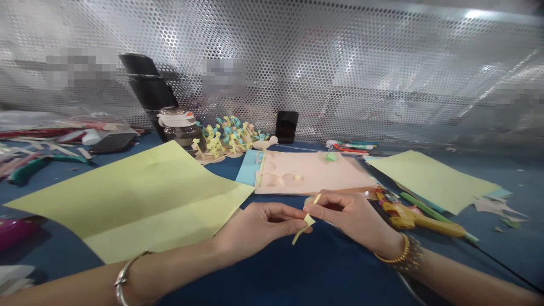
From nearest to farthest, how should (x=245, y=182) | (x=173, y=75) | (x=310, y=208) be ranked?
(x=310, y=208) < (x=245, y=182) < (x=173, y=75)

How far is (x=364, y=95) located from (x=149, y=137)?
31.63 inches

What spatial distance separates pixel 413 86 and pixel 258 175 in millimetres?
623

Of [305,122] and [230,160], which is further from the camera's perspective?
[305,122]

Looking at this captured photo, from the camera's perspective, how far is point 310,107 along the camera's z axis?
0.477 m

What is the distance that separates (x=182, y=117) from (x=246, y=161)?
0.220m

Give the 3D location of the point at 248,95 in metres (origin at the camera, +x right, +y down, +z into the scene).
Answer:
(-0.088, -0.257, 0.449)

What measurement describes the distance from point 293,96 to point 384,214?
1.583 ft

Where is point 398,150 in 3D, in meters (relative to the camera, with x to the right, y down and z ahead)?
(0.514, -0.012, 0.555)

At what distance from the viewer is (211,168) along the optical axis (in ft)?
1.195

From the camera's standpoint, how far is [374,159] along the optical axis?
43.0 cm

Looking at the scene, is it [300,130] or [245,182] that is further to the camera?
[300,130]

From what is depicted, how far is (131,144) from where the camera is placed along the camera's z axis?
0.450m

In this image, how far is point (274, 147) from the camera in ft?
1.670

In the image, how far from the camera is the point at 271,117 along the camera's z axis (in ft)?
1.623

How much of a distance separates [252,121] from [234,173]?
0.930ft

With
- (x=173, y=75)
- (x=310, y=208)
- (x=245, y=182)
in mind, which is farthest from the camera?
(x=173, y=75)

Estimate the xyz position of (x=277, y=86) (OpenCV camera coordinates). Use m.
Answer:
(0.011, -0.282, 0.431)

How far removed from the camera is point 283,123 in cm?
115.8

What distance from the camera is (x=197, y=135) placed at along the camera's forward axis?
39.7cm

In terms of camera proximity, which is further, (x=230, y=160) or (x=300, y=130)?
(x=300, y=130)

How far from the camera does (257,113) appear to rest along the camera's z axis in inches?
19.22

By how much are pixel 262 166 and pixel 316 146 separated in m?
0.273
